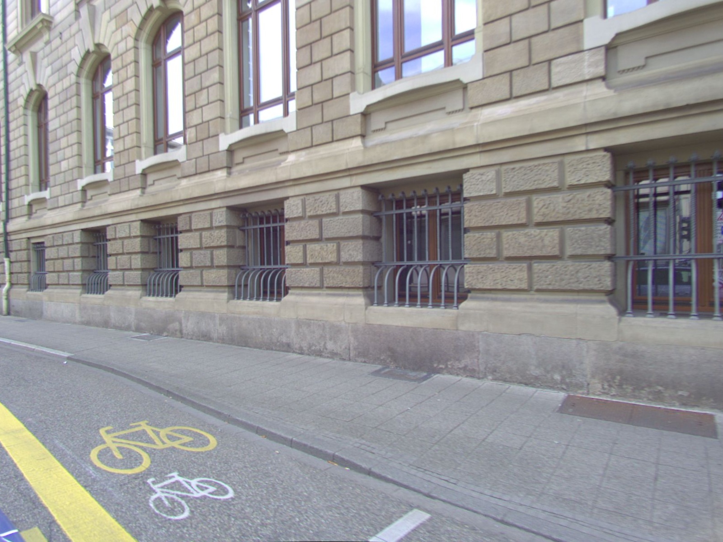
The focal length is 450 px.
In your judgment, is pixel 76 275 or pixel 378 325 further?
pixel 76 275

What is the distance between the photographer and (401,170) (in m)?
6.49

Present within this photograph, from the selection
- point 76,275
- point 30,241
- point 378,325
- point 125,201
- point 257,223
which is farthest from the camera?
point 30,241

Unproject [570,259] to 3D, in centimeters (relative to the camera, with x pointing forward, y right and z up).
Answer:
(537, 239, 13)

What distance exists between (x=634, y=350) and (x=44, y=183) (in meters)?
17.2

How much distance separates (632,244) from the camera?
5.62 metres

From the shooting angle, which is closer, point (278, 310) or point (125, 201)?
point (278, 310)

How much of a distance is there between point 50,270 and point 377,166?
12.1 metres

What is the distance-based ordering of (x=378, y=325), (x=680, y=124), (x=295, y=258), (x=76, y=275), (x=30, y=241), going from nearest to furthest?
(x=680, y=124) → (x=378, y=325) → (x=295, y=258) → (x=76, y=275) → (x=30, y=241)

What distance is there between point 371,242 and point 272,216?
110 inches

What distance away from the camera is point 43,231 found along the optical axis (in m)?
13.7

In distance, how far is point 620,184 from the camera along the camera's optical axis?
209 inches

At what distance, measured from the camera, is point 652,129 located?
4.90 metres

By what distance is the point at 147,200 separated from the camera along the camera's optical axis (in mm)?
10083

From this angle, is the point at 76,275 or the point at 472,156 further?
the point at 76,275

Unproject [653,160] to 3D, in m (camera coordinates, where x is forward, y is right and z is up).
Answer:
(5.33, 3.28, 1.22)

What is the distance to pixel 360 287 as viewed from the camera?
700cm

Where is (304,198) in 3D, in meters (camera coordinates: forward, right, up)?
(7.54, -0.97, 1.19)

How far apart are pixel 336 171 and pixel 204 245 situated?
3.56m

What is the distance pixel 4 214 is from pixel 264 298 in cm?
1331

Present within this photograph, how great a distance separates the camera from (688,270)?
17.9 feet

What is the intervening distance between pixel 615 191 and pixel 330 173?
3.92 m

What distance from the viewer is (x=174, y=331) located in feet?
31.4
